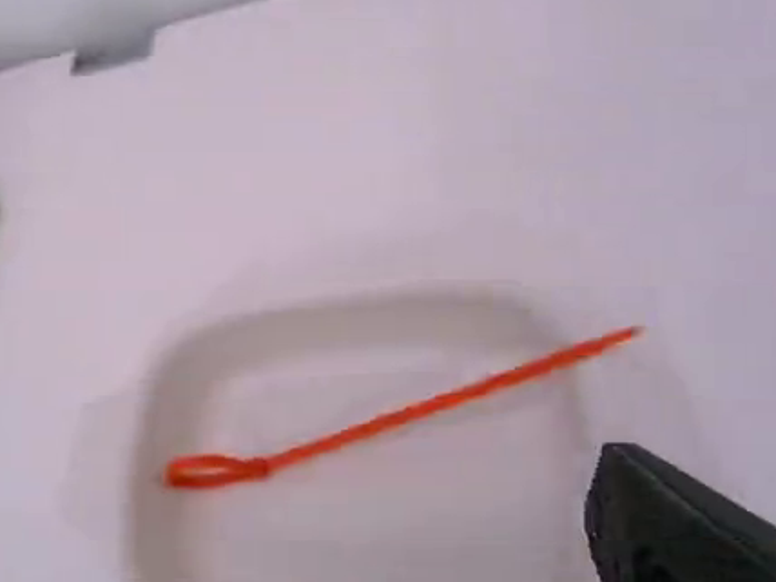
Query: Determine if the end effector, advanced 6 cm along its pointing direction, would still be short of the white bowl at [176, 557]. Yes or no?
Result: Yes
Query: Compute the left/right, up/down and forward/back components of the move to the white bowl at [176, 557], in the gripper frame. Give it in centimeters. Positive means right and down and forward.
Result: -4.7, 18.0, 13.6
